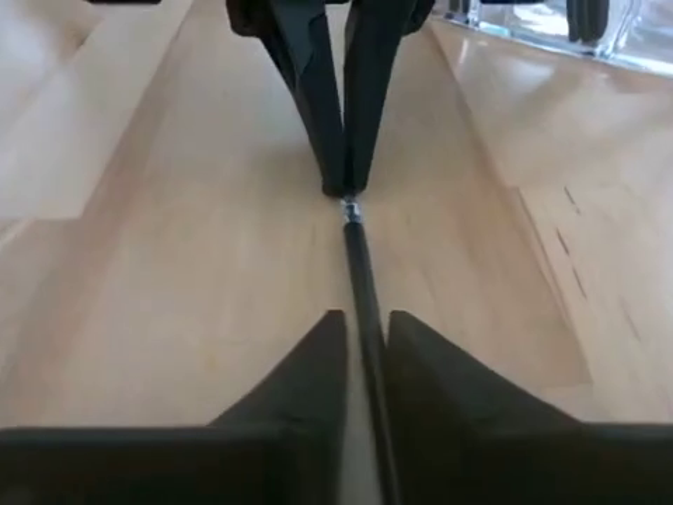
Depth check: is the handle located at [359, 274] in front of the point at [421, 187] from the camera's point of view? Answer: Yes
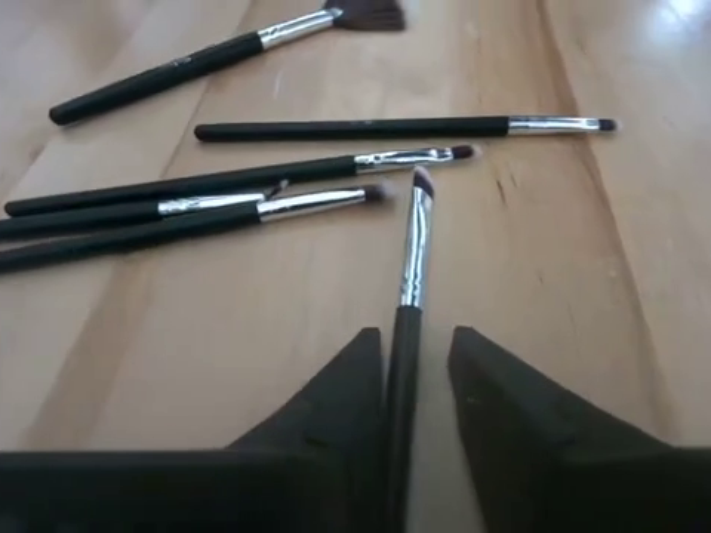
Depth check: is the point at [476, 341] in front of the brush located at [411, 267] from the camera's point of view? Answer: Yes
